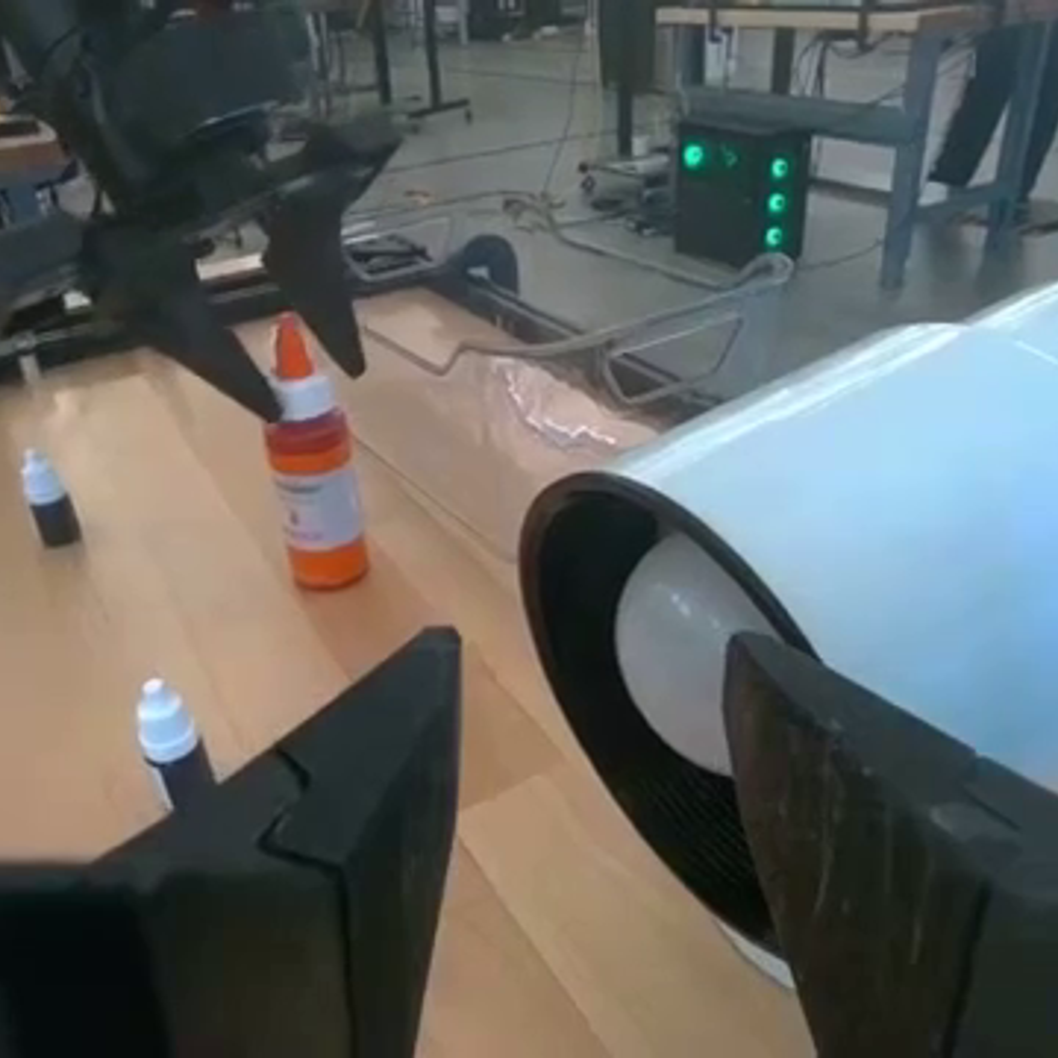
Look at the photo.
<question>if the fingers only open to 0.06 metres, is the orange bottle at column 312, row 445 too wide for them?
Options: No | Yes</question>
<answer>No</answer>
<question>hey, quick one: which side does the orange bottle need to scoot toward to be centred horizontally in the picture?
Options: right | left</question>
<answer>right</answer>
